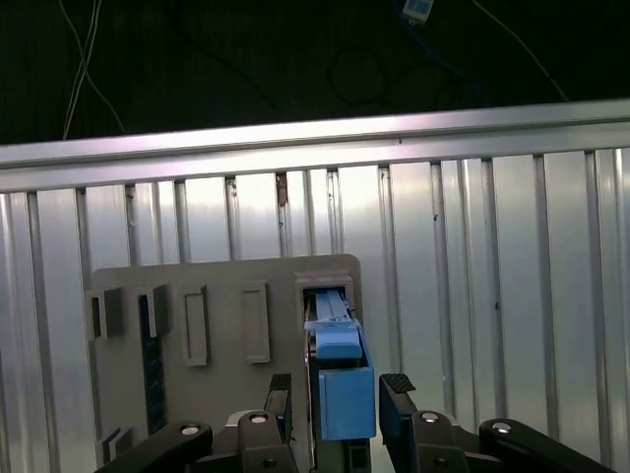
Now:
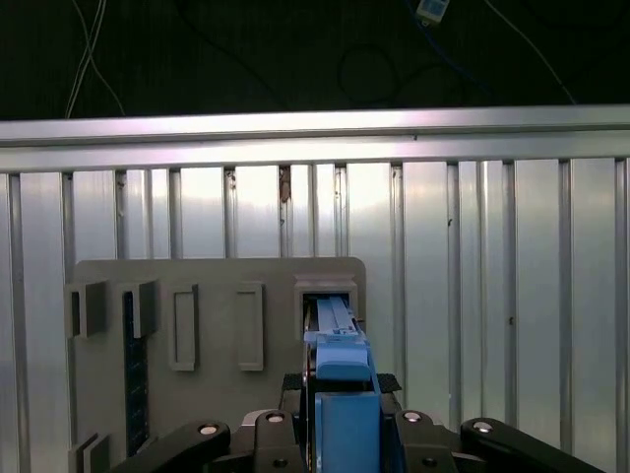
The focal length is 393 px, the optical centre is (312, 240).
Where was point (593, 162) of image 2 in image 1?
[564, 155]
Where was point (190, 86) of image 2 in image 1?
[185, 94]
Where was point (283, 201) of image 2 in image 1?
[280, 205]
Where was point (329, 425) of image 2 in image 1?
[327, 394]
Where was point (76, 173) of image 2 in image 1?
[88, 189]
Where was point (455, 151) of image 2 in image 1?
[437, 151]
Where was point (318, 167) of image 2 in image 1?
[312, 172]
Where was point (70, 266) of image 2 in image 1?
[87, 274]
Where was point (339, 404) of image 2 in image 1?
[338, 379]
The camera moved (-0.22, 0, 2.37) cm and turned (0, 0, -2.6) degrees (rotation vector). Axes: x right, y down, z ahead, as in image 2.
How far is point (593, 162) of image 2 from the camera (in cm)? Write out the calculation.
Match in image 1: (564, 155)
Lens distortion: small
With the camera's turn undone = (564, 155) rotated by (0, 0, 2.6) degrees = (568, 167)
Disparity in x = 568 − 593 = -25 px
Pixels from centre = 568 − 312 = 256 px
Depth = (focal length × move right − pixels from centre × move ahead) / disparity = (393 × (-0.22) − 256 × 2.37) / (-25) = (-86.46 − 606.72) / (-25) = -693.18 / (-25) = 27.7 cm
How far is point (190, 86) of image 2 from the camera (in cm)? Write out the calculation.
Match in image 1: (185, 94)
Lens distortion: small
With the camera's turn undone = (185, 94) rotated by (0, 0, 2.6) degrees = (192, 88)
Disparity in x = 192 − 190 = 2 px, too small to triangulate
Depth ≈ 112.7 cm
